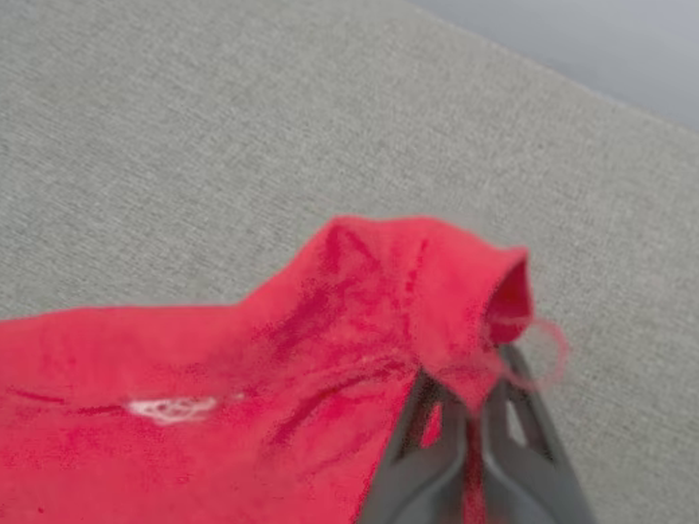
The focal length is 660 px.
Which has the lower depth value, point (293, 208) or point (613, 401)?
That's point (613, 401).

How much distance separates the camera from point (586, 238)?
The camera is 26.5 centimetres from point (586, 238).

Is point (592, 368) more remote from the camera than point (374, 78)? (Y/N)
N

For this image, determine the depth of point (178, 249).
26.6 centimetres from the camera.

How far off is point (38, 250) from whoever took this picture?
It's about 26.9 centimetres away.

